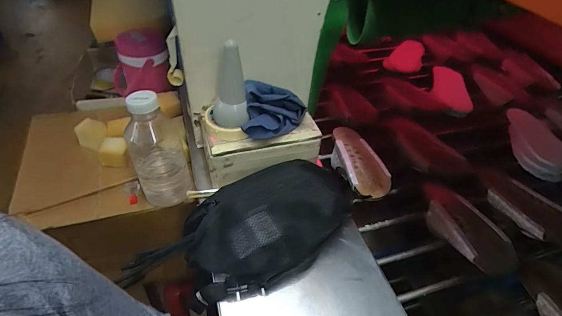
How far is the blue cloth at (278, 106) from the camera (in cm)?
55.5
